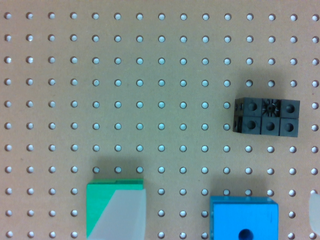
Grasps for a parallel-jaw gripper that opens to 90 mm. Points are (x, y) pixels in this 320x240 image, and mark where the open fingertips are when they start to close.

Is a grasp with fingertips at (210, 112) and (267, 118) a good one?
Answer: No

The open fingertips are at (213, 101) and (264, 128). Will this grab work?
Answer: No

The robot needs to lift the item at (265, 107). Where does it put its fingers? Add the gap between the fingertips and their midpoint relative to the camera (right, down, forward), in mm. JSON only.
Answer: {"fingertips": [[260, 143], [263, 89]], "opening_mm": 61, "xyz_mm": [114, -3, 347]}

